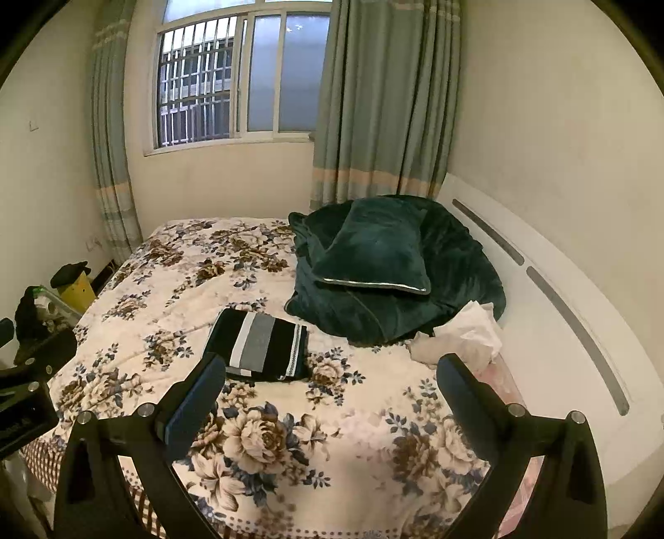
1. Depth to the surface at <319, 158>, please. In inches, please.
60.2 inches.
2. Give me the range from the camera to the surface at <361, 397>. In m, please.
0.727 metres.
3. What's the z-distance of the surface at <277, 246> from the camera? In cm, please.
134.3 centimetres.
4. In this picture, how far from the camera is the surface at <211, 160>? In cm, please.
158.8 centimetres.
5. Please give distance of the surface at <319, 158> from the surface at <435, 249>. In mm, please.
980 millimetres.
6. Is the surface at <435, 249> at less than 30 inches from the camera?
No.
